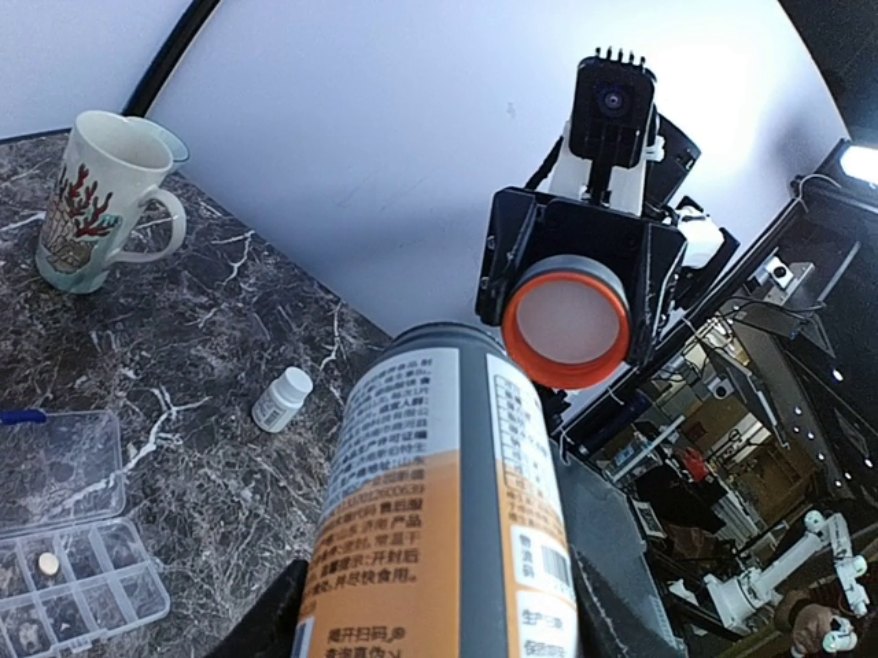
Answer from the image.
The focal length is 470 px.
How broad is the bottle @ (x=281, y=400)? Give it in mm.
About 33 millimeters
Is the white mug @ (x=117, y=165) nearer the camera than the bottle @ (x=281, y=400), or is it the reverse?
The white mug
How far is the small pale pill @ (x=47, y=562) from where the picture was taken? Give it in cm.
About 17.8 centimeters
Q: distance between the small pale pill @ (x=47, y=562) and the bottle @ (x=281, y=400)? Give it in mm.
About 235 millimeters
